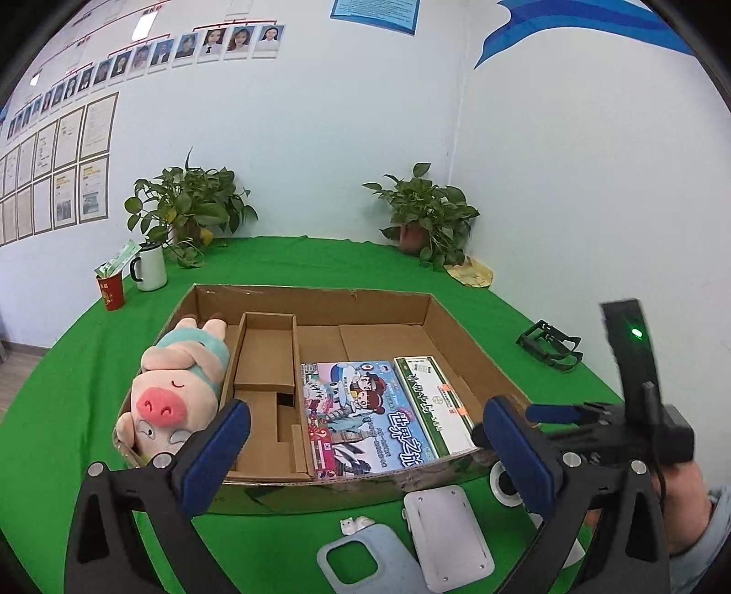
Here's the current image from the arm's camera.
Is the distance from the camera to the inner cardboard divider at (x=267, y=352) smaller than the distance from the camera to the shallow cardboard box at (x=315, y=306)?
yes
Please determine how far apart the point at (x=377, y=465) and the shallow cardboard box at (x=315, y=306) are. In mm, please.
about 315 millimetres
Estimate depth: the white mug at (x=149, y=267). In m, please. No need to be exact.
about 0.52 metres
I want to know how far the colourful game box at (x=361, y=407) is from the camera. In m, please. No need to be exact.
about 0.30 metres
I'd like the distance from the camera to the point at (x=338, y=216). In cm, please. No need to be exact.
about 114 centimetres
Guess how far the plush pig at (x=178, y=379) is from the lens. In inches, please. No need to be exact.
about 8 inches
